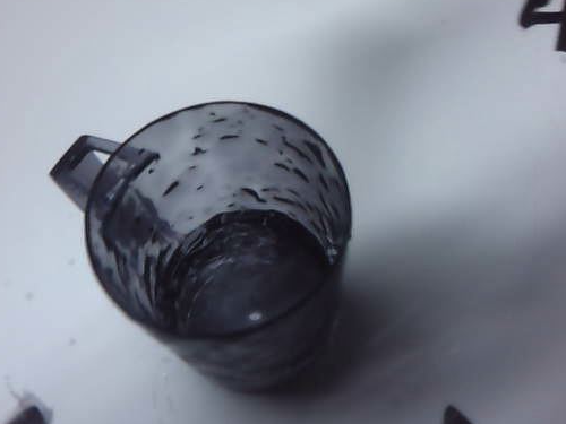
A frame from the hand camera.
[request] From where the camera sits, does point (417, 175) lie nearer than point (69, 172)? Return a boolean.
[reply] False
[request] From where the camera sits, does point (360, 268) lie nearer than point (288, 339)? Return a boolean.
[reply] False
[request] Is point (428, 415) less than 0.42 m from the camera? Return a boolean.
[reply] True
